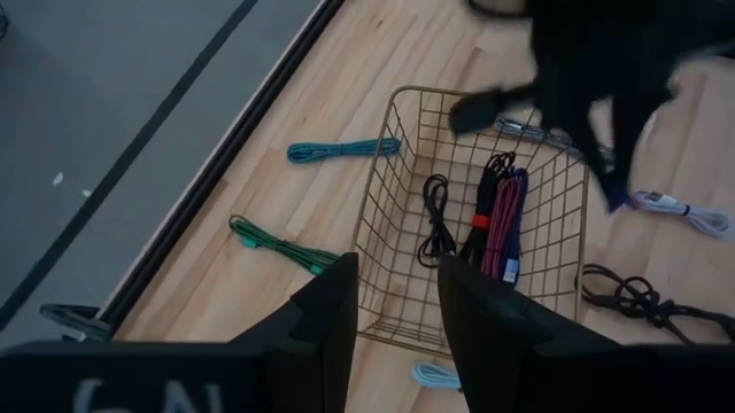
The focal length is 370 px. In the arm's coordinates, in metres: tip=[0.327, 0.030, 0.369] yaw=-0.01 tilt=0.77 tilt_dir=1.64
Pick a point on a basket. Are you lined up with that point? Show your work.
Basket: at (399, 296)
Going straight down, the gripper lands at: (404, 350)
Gap right in the picture: about -0.005 m
Gap up in the picture: about 0.065 m
Picture right, in the arm's axes = (cos(yaw), sin(yaw)) = (cos(-0.01), sin(-0.01)) = (1.000, -0.010)
Picture up, in the arm's axes = (-sin(yaw), cos(yaw)) = (0.010, 1.000)
Move = gap right * picture right + gap up * picture up = -0.005 * (1.000, -0.010) + 0.065 * (0.010, 1.000) = (-0.004, 0.065) m
New position = tip + move = (0.327, 0.030) + (-0.004, 0.065) = (0.323, 0.095) m
Length of the move = sqrt((-0.004)^2 + 0.065^2) = 0.065 m
Lined up (within 0.02 m)? 0.065 >= 0.02, so no
